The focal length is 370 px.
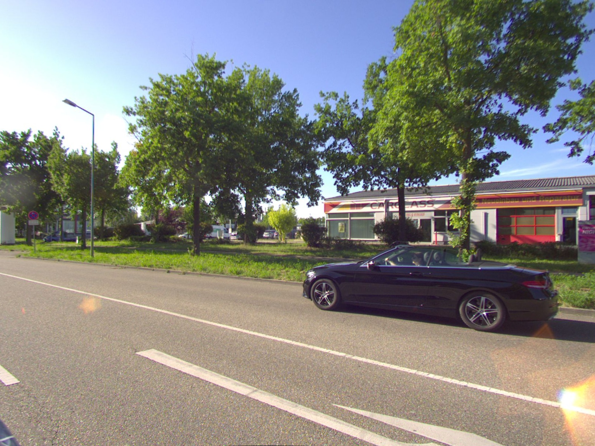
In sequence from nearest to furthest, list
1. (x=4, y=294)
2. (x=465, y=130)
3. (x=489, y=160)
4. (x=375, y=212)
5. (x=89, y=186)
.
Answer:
(x=4, y=294) → (x=465, y=130) → (x=489, y=160) → (x=89, y=186) → (x=375, y=212)

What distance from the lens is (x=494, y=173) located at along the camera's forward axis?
18.7 meters

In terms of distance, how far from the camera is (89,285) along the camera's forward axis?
10.9m

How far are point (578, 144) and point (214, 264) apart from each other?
1590 cm

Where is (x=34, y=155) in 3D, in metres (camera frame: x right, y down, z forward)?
(-25.02, -6.22, 33.52)

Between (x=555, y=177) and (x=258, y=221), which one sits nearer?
(x=258, y=221)

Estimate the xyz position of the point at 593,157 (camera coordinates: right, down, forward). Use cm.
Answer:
(1146, -248, 1529)

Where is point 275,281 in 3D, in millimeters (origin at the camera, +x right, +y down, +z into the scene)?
(-733, 1869, 12095)

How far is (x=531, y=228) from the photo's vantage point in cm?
2742

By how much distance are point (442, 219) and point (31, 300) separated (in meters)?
36.0

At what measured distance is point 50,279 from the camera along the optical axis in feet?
41.1

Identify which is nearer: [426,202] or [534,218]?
[534,218]

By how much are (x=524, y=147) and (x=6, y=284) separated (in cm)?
1616

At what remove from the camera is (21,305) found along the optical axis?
750cm

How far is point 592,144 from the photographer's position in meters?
17.1

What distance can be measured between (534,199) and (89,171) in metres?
31.1

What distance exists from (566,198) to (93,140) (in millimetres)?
30312

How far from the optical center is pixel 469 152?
11146 millimetres

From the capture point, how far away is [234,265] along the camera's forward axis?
591 inches

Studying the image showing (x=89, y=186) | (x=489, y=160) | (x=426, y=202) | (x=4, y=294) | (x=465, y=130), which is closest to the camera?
(x=4, y=294)

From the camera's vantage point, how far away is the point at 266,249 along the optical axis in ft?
86.4

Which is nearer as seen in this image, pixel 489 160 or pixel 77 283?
pixel 77 283

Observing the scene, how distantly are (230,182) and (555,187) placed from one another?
74.6 feet
